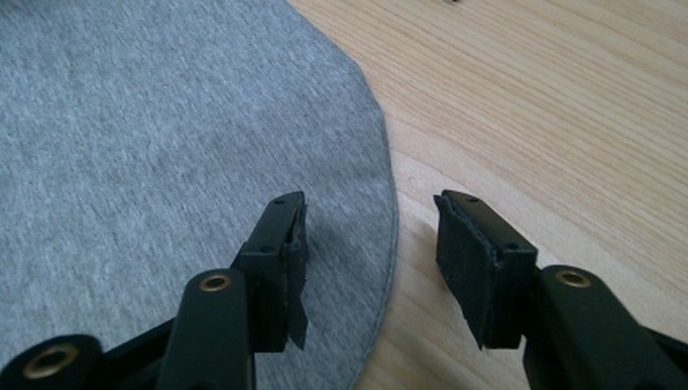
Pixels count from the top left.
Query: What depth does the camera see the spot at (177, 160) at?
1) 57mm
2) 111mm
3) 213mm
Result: 2
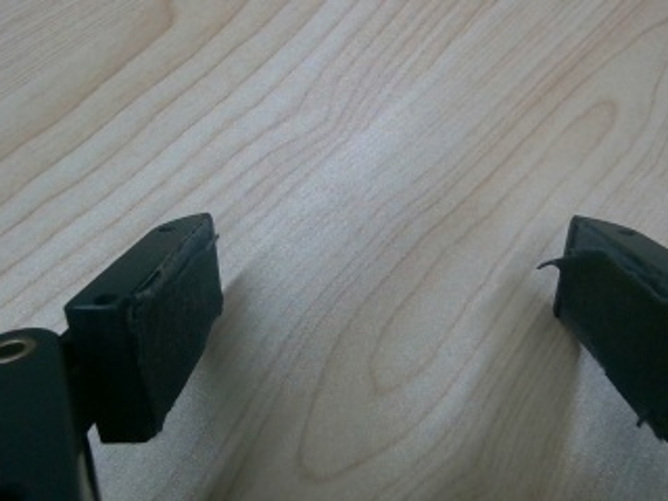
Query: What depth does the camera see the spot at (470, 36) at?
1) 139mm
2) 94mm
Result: 1
